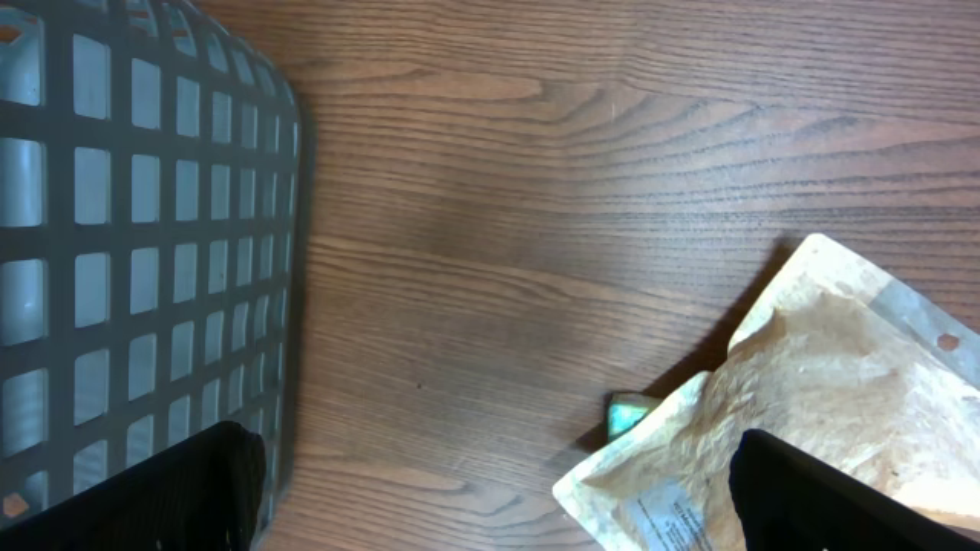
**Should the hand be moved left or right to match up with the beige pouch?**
Right for the beige pouch.

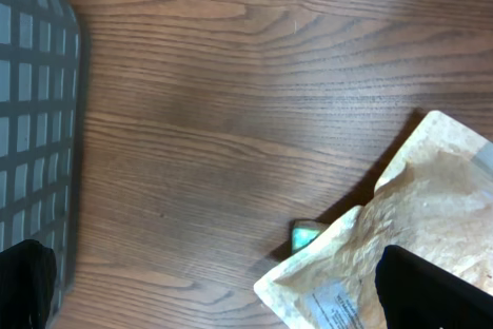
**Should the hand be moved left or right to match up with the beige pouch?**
Right for the beige pouch.

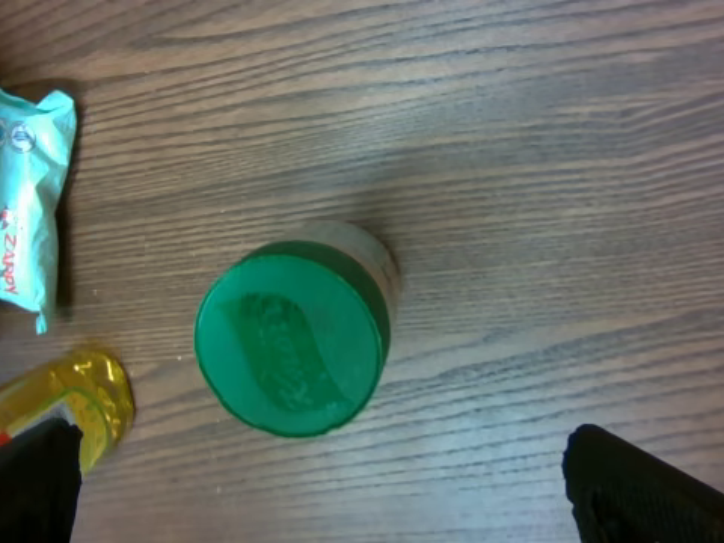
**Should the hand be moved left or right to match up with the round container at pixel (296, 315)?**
Left for the round container.

